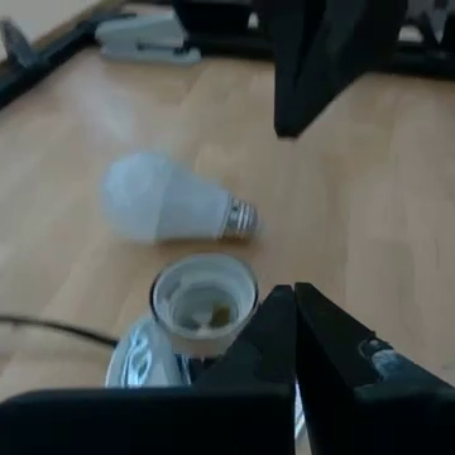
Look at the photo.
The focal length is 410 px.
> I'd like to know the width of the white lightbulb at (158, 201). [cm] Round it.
around 5 cm
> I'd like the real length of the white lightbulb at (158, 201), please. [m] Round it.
around 0.08 m
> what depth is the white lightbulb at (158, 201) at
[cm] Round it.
around 25 cm
